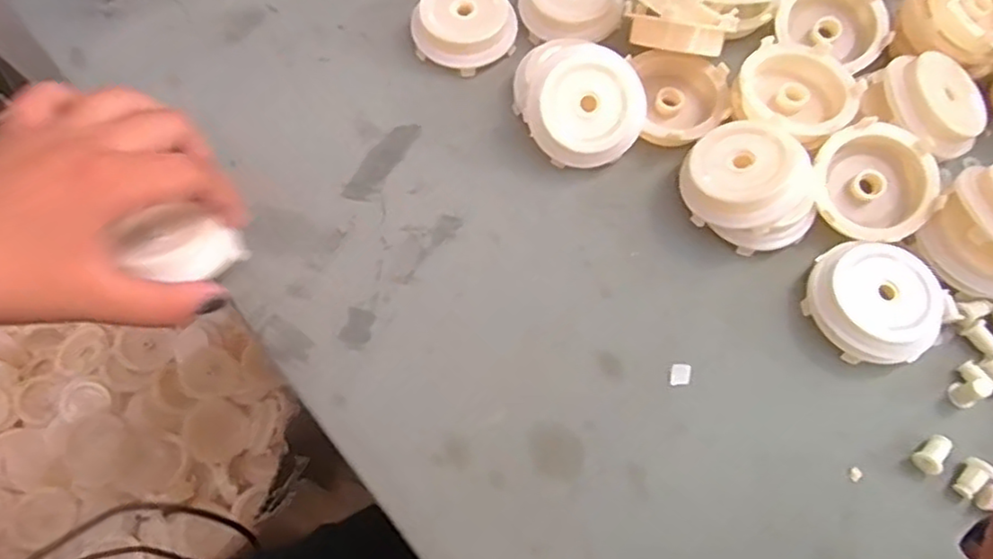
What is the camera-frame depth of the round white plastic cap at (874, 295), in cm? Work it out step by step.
Edge pixels: (800, 303), (947, 303)
Actual span across the view ≈ 6.8 cm
Span in pixels = 947 - 800 = 147 px
Focal length ≈ 660 px
Distance = focal length * actual span / span in pixels = 660 * 6.8 / 147 = 30.5 cm
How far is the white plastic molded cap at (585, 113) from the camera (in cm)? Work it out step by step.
Edge pixels: (586, 42), (586, 169)
Actual span across the view ≈ 6.3 cm
Span in pixels = 169 - 42 = 127 px
Distance = focal length * actual span / span in pixels = 660 * 6.3 / 127 = 32.7 cm
